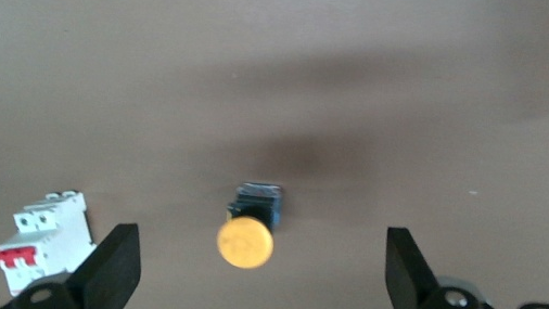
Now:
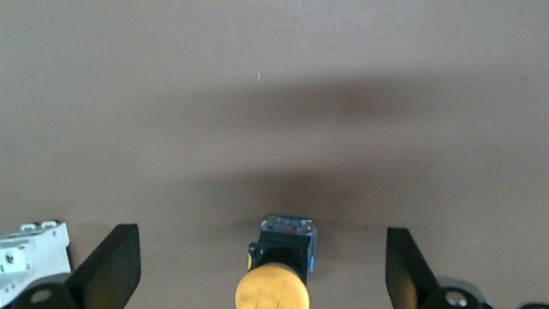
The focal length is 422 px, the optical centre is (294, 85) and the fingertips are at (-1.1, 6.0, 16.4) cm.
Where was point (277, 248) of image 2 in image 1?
[250, 207]
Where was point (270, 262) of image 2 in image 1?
[244, 216]
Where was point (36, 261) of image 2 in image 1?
[63, 222]
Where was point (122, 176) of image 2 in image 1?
[127, 153]
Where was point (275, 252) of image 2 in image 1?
[248, 209]
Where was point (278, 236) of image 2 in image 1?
[251, 198]
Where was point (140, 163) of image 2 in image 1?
[141, 142]
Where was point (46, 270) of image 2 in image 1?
[70, 229]
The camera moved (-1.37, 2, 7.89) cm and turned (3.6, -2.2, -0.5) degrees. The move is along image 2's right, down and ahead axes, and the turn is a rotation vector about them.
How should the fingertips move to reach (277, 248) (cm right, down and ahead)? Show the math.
Same point in image 1: (250, 207)
Lens distortion: small
Corrected for the turn = (250, 207) rotated by (-3.6, 2.2, 0.5) degrees = (264, 236)
Shift in x = 264 - 277 = -13 px
Pixels from centre = 264 - 294 = -30 px
Depth = (focal length · move right - pixels from centre · move ahead) / shift = (422 · (-1.37) - (-30) · 7.89) / (-13) = (-578.14 - (-236.7)) / (-13) = -341.44 / (-13) = 26.3 cm
Right of the camera = (x - centre x) · depth / focal length = (277 - 294) · 26.3 / 422 = -1.1 cm
Down from the camera = (y - centre y) · depth / focal length = (248 - 85) · 26.3 / 422 = 10.2 cm
Offset = (right, down, depth) - fingertips = (-1.1, 10.2, 26.3) - (-1.1, 6.0, 16.4) = (0.0, 4.2, 9.9) cm
Between the fingers? no
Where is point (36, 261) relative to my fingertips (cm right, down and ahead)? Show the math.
Same point in image 1: (63, 222)
Lens distortion: small
Corrected for the turn = (63, 222) rotated by (-3.6, 2.2, 0.5) degrees = (77, 247)
Shift in x = 77 - 36 = 41 px
Pixels from centre = 77 - 294 = -217 px
Depth = (focal length · move right - pixels from centre · move ahead) / shift = (422 · (-1.37) - (-217) · 7.89) / 41 = (-578.14 - (-1712.13)) / 41 = 1133.99 / 41 = 27.7 cm
Right of the camera ≈ -17.2 cm
Down from the camera ≈ 11.7 cm
Offset = (right, down, depth) - fingertips = (-17.2, 11.7, 27.7) - (-1.1, 6.0, 16.4) = (-16.1, 5.7, 11.3) cm
Between the fingers? no
